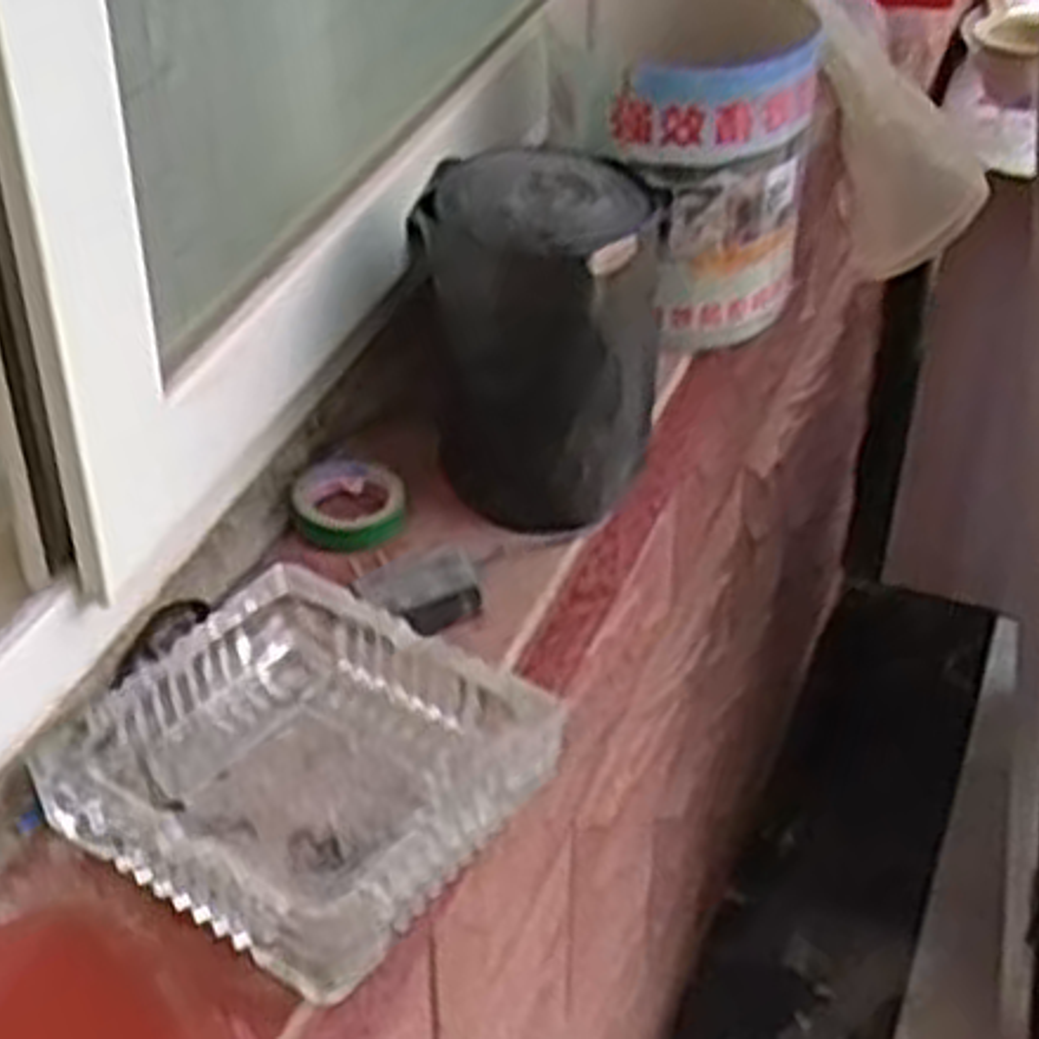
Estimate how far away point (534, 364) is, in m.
0.690
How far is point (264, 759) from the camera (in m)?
0.590
